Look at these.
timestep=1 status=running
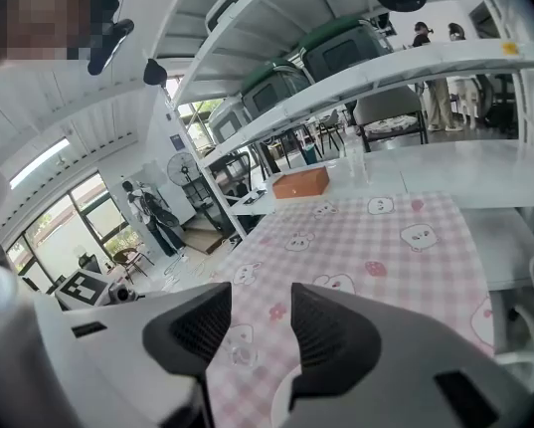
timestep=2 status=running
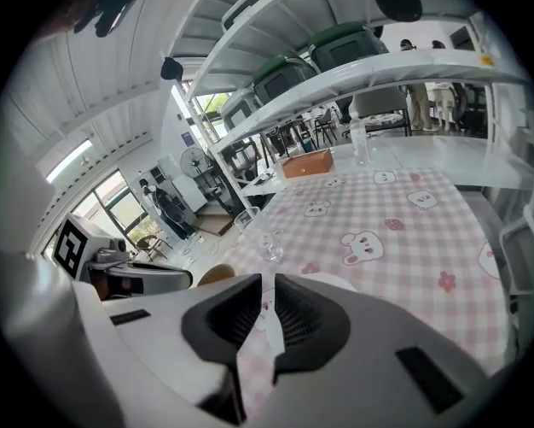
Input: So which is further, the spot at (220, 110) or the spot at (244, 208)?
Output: the spot at (244, 208)
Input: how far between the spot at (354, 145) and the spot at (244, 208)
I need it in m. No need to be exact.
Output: around 1.2 m
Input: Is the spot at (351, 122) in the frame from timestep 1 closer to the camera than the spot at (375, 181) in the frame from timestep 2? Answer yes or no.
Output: no
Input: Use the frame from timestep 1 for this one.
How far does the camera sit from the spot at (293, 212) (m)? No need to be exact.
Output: around 0.6 m
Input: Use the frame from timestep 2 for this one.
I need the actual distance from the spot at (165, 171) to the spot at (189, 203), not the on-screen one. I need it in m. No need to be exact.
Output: around 1.1 m
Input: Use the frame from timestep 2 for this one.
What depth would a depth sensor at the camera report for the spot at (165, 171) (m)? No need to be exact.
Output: around 2.8 m
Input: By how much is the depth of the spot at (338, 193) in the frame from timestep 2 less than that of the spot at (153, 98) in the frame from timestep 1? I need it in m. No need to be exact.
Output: 1.4 m
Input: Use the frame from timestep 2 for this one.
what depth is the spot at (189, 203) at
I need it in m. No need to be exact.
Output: around 3.2 m
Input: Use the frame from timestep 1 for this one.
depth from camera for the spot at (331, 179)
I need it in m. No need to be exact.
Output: around 0.7 m
